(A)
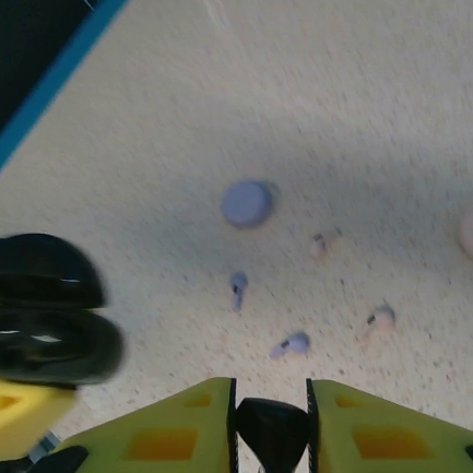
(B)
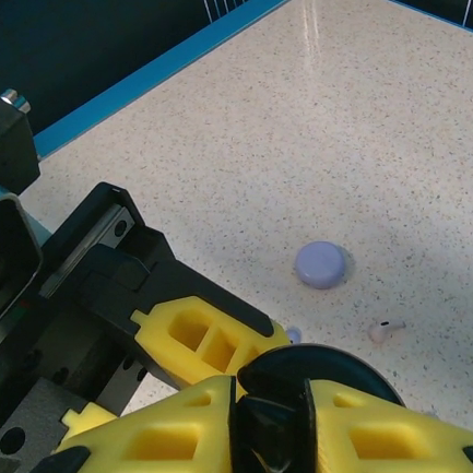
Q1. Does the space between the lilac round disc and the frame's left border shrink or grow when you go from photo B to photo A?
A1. shrink

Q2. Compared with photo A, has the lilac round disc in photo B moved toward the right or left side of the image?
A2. right

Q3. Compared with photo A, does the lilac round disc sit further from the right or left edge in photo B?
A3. left

